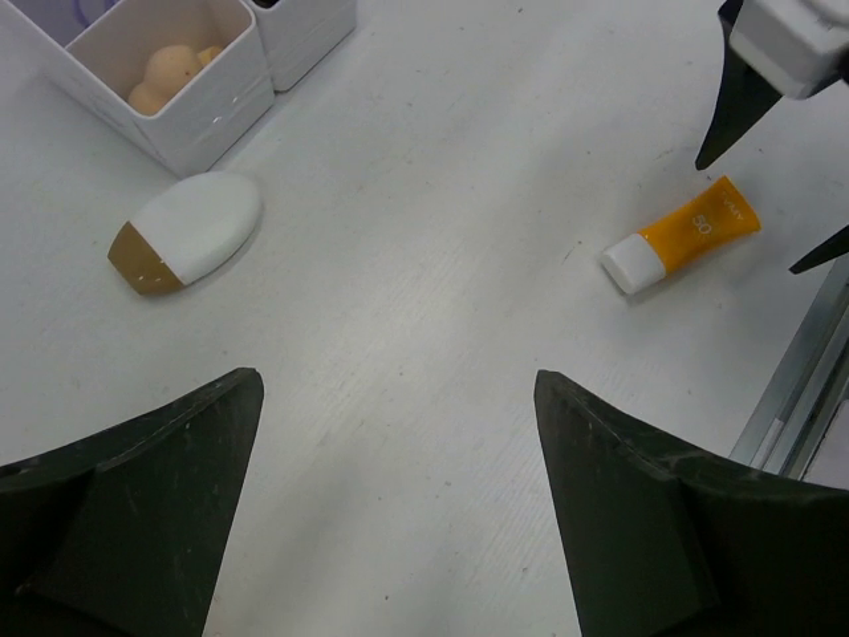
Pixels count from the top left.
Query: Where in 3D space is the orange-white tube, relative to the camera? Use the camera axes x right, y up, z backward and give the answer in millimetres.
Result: 207, 72, -353
